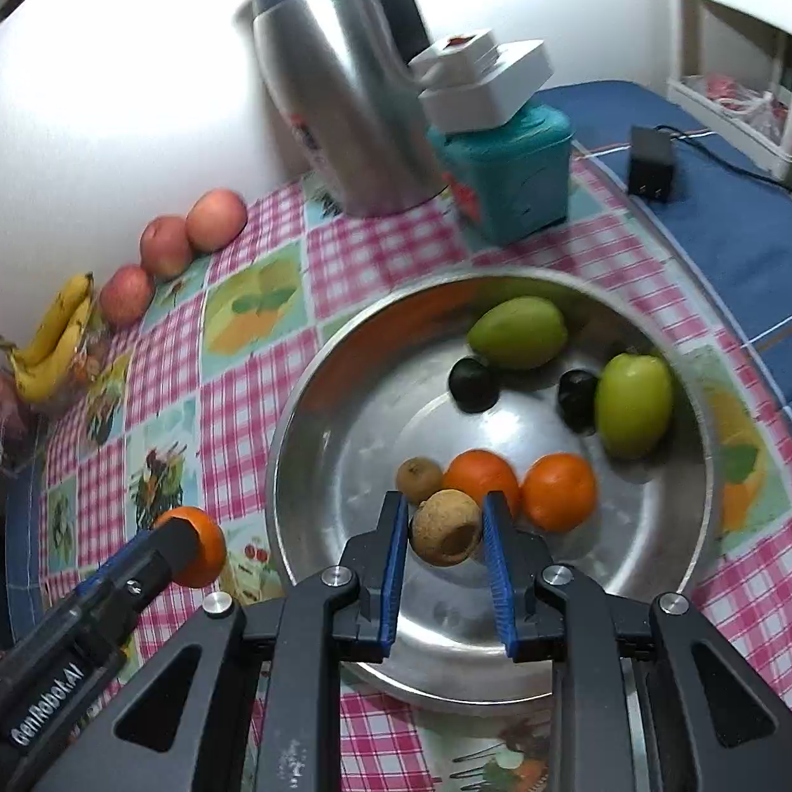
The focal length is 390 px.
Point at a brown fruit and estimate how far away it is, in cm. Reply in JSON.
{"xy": [446, 527], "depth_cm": 11.5}
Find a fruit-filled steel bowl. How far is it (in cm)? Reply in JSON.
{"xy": [315, 411], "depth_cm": 23.0}
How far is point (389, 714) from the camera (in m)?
0.168
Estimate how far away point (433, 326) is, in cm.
24.4
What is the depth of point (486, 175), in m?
0.212
